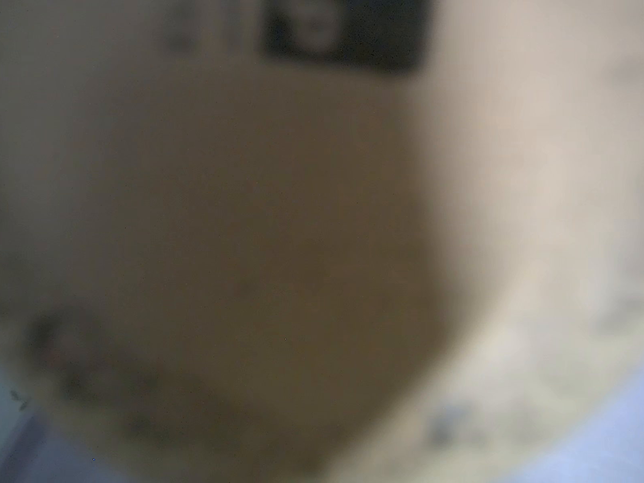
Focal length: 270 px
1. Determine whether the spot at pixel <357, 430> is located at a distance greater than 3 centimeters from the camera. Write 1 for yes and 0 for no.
1
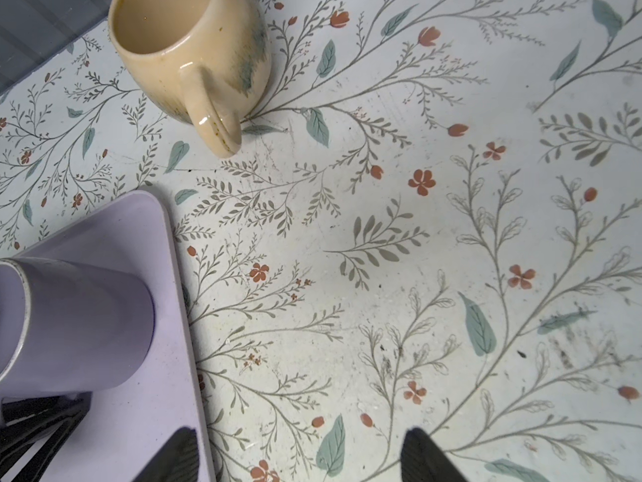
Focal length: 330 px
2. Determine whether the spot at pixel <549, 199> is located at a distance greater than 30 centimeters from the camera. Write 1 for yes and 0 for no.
0
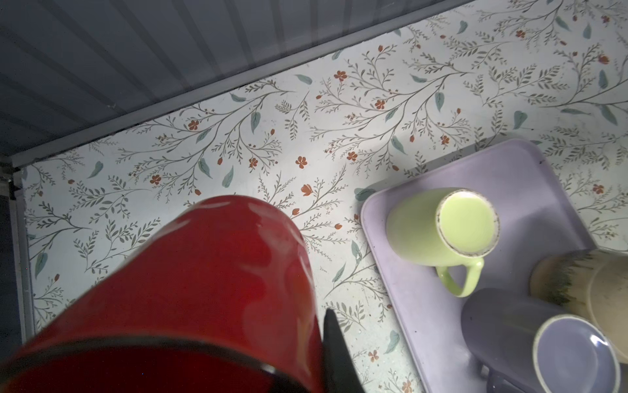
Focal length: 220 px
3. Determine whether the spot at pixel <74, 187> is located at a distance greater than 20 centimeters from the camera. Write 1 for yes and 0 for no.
1
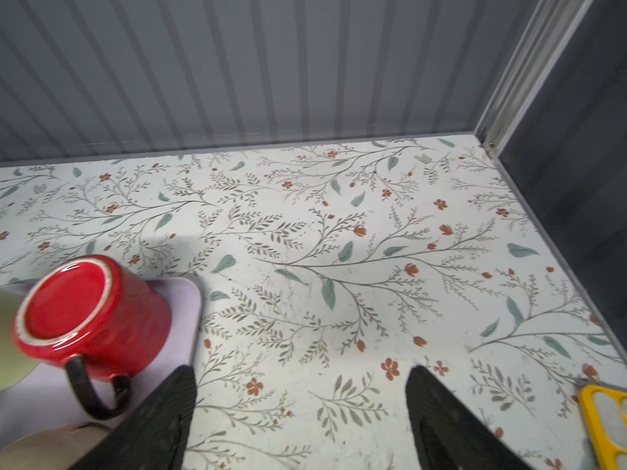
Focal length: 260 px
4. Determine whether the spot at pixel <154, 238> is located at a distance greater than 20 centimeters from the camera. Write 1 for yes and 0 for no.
1
